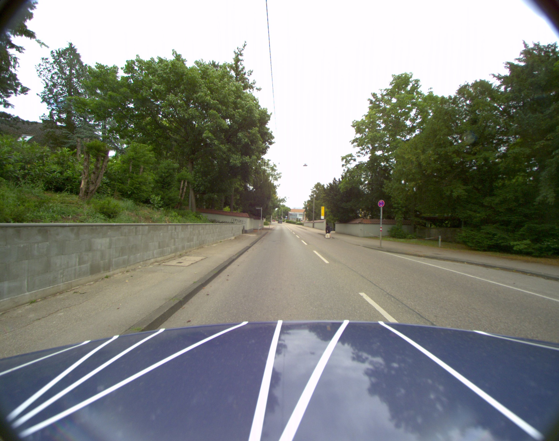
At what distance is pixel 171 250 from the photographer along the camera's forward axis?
7.05 meters

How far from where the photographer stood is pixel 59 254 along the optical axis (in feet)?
11.4

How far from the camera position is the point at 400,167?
11667mm

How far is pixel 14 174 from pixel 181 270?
5.27 meters

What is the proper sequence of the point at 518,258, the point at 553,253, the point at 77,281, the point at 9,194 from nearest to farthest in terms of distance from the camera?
1. the point at 77,281
2. the point at 9,194
3. the point at 518,258
4. the point at 553,253

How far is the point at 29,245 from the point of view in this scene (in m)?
3.06

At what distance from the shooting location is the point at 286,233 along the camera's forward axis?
81.0 feet

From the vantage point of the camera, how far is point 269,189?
86.7ft

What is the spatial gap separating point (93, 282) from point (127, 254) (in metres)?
0.99

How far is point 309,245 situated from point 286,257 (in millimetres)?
4175

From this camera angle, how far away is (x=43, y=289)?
10.6 ft

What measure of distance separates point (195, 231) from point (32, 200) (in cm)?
479

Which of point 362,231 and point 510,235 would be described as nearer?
point 510,235

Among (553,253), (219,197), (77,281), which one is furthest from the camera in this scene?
(219,197)

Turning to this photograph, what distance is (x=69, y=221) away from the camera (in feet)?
17.7

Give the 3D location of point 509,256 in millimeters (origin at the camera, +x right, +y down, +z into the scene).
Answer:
(11225, 1672, 9620)

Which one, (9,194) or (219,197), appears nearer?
(9,194)

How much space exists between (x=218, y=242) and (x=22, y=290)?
370 inches

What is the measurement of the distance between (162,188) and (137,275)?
23.4 feet

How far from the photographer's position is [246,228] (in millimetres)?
22264

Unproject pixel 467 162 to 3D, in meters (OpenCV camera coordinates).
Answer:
(11.29, -3.64, 11.86)

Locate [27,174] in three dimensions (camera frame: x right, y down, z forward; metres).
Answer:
(-7.66, -1.47, 5.93)

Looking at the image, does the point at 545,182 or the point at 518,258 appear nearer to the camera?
the point at 545,182
